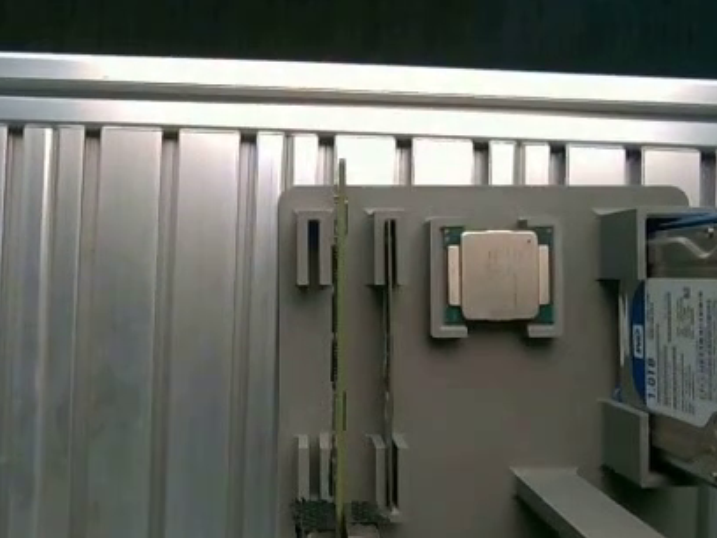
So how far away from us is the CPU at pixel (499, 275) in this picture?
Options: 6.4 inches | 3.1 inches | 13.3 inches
13.3 inches

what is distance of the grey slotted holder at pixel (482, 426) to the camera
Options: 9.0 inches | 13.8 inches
13.8 inches

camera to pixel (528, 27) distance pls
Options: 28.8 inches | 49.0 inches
49.0 inches

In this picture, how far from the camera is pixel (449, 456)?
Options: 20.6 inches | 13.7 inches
13.7 inches

